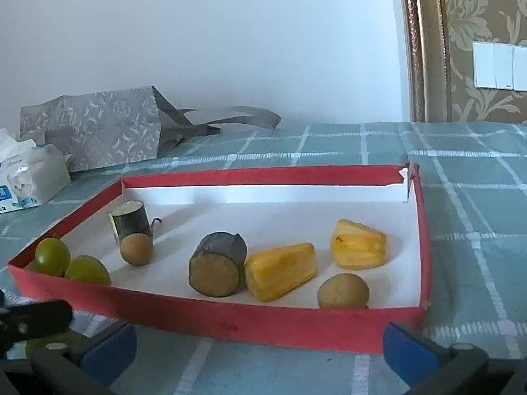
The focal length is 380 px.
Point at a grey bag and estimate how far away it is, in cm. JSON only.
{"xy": [112, 127], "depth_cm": 56.3}
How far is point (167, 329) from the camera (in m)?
0.230
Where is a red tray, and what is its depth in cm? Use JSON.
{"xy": [229, 321], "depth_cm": 20.3}
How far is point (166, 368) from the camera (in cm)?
20.3
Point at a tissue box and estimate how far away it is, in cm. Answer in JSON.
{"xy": [31, 177], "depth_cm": 47.4}
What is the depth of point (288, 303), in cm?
23.8
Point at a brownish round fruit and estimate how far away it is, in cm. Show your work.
Position in the image: (137, 246)
Edges: (136, 233), (136, 265)
Size in the image = 265 - 233 = 32 px
Real size ≈ 2.6 cm
Depth = focal length * real size / size in the image = 380 * 2.6 / 32 = 30.9 cm
